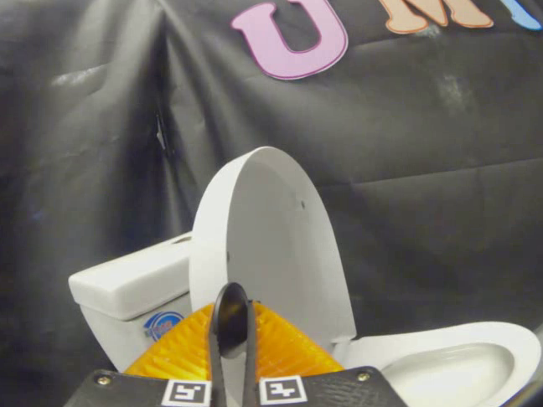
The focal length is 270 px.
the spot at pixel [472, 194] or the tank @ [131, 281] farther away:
spot at pixel [472, 194]
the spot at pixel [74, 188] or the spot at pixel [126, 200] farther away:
spot at pixel [126, 200]
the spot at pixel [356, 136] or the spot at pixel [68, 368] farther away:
spot at pixel [356, 136]
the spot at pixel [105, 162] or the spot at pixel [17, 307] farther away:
spot at pixel [105, 162]
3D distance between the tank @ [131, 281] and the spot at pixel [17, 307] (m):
0.418
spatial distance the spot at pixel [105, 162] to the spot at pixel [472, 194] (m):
0.828
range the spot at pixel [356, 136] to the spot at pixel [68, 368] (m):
0.885
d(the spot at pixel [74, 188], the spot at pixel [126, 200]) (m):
0.122
